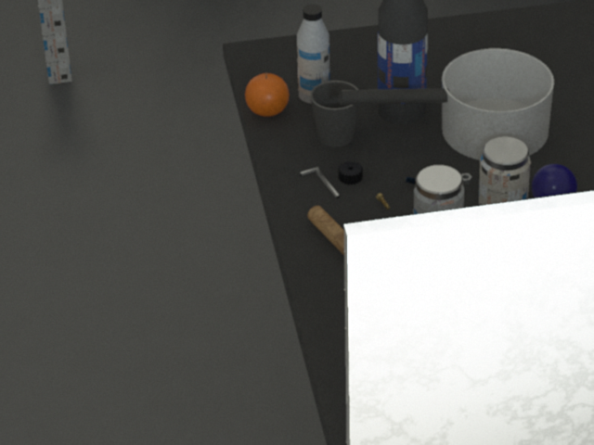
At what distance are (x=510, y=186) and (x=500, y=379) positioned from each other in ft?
2.102

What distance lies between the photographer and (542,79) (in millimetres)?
2920

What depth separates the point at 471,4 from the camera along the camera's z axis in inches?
173.26

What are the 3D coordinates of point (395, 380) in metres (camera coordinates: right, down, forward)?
(0.111, 0.177, 2.106)

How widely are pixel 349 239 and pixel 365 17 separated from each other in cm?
245.8

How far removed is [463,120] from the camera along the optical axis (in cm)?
284.9

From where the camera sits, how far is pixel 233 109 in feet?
13.444

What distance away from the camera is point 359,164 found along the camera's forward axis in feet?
9.342

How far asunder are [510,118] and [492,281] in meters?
0.821

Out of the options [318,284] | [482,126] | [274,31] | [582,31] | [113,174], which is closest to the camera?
[318,284]

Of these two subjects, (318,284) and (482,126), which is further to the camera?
(482,126)

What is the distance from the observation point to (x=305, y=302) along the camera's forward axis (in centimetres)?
263.5

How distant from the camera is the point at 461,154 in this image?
2891 mm

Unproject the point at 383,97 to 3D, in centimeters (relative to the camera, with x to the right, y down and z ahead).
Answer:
(13.0, -18.8, 282.7)

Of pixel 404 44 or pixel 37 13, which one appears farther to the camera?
pixel 37 13

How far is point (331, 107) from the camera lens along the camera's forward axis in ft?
9.621

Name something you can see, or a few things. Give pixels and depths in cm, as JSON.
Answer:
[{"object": "gear", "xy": [350, 172], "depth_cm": 283.2}, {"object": "pot", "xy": [482, 90], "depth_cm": 298.5}]

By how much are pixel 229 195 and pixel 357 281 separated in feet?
6.165
